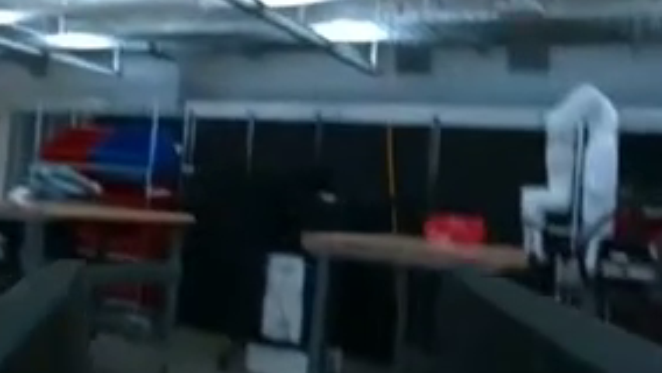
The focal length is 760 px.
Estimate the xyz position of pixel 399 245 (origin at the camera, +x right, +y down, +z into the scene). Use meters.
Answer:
(0.248, 0.225, 2.981)

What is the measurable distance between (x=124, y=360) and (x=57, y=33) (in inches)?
88.67

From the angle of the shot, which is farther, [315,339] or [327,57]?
[327,57]

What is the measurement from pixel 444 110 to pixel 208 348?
2.089 m

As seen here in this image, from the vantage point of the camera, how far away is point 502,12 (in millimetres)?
4435

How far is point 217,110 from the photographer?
15.654ft

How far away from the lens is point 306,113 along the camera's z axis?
4675 millimetres

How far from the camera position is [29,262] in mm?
3330

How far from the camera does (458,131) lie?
168.85 inches

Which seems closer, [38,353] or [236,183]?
[38,353]

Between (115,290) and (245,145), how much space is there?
1.170 m

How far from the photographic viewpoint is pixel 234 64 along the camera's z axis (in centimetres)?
484.0

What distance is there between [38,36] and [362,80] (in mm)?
2239

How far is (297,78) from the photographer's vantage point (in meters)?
4.771

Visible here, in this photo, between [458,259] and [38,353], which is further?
[458,259]

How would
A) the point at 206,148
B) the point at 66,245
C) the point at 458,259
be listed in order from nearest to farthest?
the point at 458,259 → the point at 66,245 → the point at 206,148

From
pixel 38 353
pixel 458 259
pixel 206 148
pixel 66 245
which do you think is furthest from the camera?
pixel 206 148

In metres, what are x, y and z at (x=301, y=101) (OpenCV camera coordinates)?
(-0.196, -0.530, 4.712)

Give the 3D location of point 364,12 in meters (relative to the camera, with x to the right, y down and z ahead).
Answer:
(0.187, -1.052, 4.631)

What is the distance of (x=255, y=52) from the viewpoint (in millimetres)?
4843

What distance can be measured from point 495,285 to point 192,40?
501.5 centimetres

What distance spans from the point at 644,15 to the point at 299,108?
1.924m

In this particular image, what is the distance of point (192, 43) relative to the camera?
4929 millimetres
